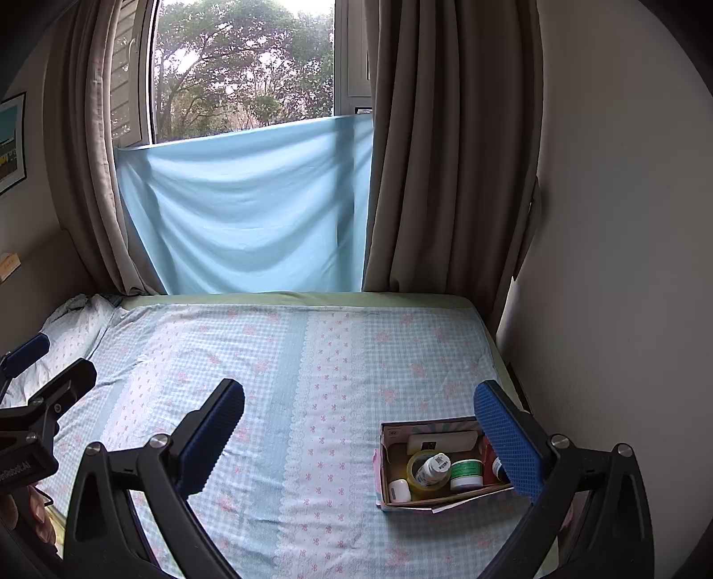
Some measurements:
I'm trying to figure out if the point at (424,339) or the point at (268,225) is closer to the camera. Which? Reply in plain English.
The point at (424,339) is closer to the camera.
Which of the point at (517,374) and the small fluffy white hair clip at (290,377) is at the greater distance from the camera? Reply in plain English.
The camera can't see the small fluffy white hair clip from here.
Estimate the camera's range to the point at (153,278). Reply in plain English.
Roughly 1.11 m.
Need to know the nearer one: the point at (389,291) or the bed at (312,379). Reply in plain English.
That's the bed at (312,379).
